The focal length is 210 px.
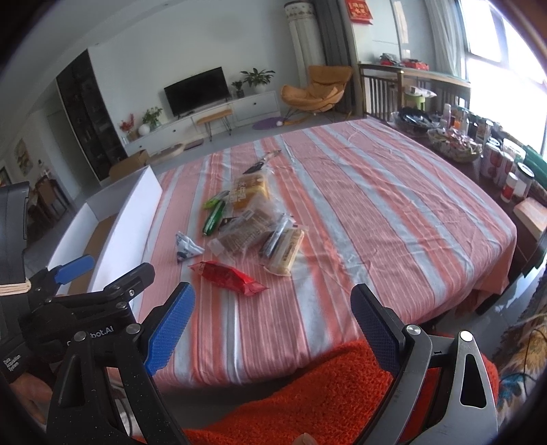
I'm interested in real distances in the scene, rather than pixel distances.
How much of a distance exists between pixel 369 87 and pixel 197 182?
7.771ft

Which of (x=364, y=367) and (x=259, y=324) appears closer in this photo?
(x=364, y=367)

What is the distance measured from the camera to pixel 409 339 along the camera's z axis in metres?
0.063

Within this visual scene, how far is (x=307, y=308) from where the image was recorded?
0.260 m

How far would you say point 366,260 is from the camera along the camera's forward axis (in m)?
0.291

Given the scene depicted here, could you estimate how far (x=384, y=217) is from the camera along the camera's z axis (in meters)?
0.343

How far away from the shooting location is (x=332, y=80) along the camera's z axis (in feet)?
6.410

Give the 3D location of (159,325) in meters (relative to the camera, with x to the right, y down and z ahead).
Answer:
(-0.048, 0.043, 0.075)

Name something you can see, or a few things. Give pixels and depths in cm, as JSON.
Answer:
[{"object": "orange-red knit fabric", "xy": [308, 387], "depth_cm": 16.3}, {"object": "red packet", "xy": [232, 276], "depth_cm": 29.0}, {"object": "bread bag", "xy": [248, 192], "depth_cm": 41.2}, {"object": "beige bar", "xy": [287, 252], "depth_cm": 31.7}, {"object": "white triangular packet", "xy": [186, 247], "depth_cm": 35.3}, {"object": "white open box", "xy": [132, 219], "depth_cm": 40.0}]

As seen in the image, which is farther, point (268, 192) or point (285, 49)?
point (285, 49)

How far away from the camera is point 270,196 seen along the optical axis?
1.503ft

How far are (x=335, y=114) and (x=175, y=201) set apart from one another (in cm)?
243.8

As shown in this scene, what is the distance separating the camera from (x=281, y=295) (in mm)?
284

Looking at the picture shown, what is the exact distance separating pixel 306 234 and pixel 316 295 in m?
0.117

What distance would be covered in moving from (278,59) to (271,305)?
3150mm

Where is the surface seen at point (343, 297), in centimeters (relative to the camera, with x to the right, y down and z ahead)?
(9.7, 9.5, 25.9)

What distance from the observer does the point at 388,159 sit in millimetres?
483

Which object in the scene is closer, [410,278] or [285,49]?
[410,278]
